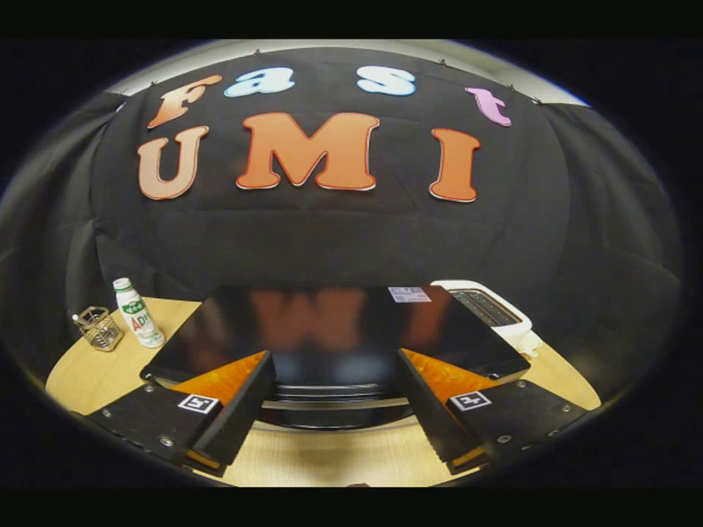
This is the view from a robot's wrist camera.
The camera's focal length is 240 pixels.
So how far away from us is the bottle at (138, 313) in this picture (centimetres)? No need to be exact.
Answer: ~30 centimetres
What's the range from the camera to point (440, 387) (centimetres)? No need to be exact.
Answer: ~9 centimetres
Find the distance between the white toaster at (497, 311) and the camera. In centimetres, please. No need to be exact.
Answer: ~34 centimetres
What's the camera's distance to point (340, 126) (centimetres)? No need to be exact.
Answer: ~57 centimetres
